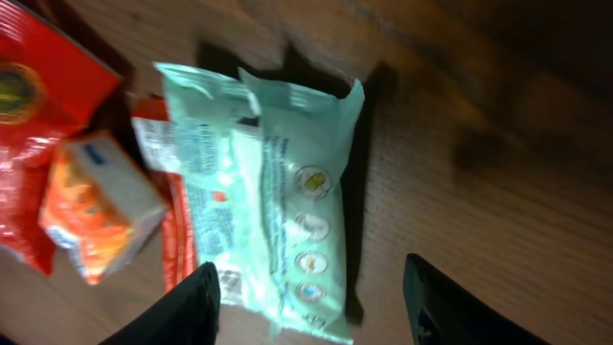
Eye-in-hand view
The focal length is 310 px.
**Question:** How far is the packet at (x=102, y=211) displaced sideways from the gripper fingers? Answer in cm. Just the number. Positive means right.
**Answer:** -8.9

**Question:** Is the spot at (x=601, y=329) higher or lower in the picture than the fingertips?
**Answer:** lower

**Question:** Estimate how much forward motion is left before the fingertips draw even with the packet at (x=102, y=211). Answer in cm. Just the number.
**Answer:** 4.5

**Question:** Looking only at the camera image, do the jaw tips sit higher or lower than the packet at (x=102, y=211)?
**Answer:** lower

